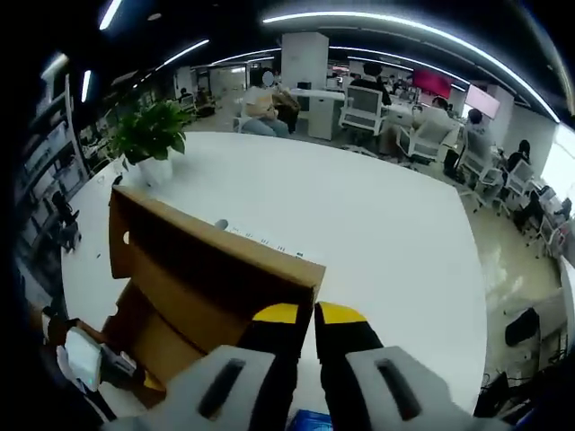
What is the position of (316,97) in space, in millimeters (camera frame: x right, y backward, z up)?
(281, -2453, 1871)

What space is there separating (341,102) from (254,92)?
1345 mm

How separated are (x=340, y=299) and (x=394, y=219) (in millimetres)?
282

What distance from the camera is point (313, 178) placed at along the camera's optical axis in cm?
60.9

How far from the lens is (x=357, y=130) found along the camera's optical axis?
2060 mm

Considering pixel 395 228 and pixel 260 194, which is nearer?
pixel 395 228

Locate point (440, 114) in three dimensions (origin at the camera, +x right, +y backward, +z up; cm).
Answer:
(154.4, -137.4, 114.2)

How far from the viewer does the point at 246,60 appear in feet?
10.88

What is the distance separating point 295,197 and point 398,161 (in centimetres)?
222.3

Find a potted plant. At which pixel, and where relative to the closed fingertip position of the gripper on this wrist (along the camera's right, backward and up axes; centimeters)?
[151, 135], offset (-50.0, -31.3, 33.7)

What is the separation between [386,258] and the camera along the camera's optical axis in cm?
38.3

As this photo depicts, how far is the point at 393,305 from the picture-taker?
0.30 meters

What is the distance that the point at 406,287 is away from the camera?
1.070 ft

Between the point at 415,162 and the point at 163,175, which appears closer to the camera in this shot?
the point at 163,175

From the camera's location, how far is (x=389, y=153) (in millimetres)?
2373

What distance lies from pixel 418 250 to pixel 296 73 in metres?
4.44

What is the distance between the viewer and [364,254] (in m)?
0.39
